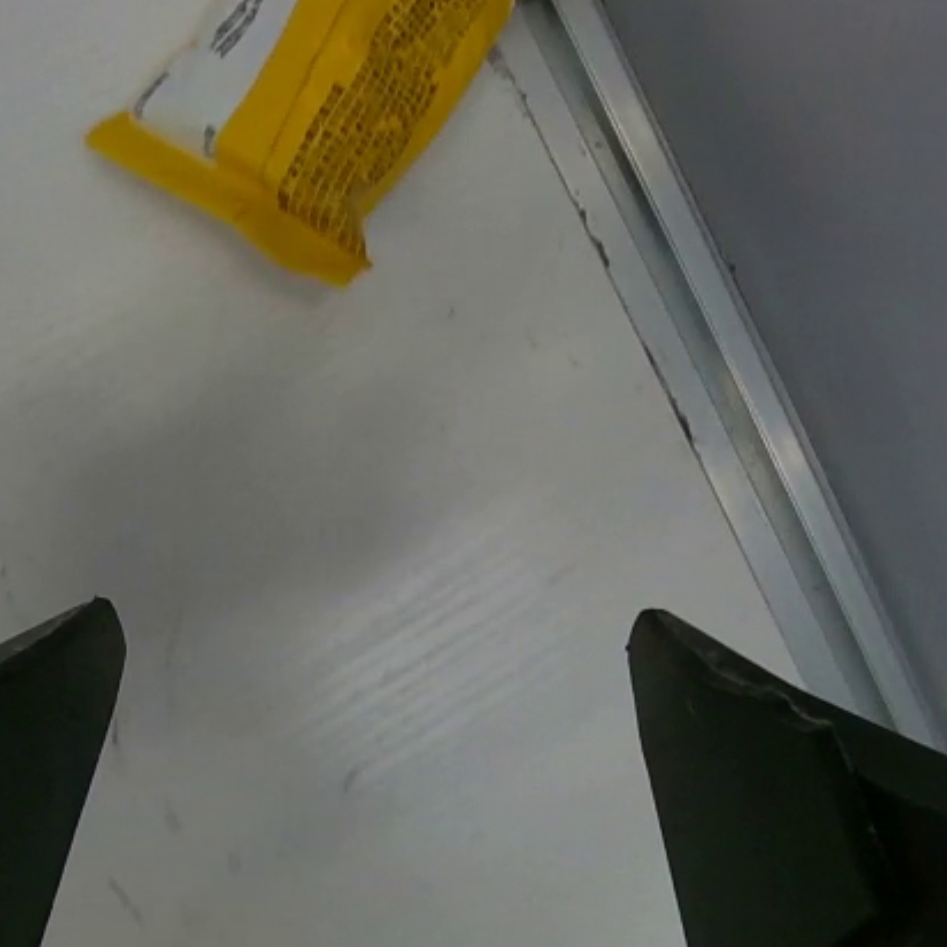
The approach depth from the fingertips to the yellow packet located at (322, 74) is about 107mm.
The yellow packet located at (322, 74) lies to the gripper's left.
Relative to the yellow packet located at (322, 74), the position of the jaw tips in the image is lower.
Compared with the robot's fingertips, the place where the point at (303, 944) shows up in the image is lower.
